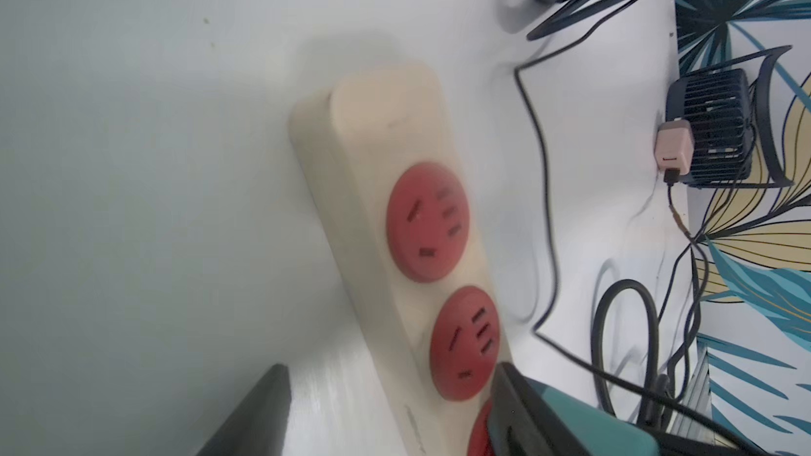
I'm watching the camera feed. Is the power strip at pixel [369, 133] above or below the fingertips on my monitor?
Above.
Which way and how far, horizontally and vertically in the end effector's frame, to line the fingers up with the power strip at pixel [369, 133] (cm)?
0.6 cm left, 5.9 cm up.
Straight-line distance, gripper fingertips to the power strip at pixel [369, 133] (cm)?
6.6 cm.
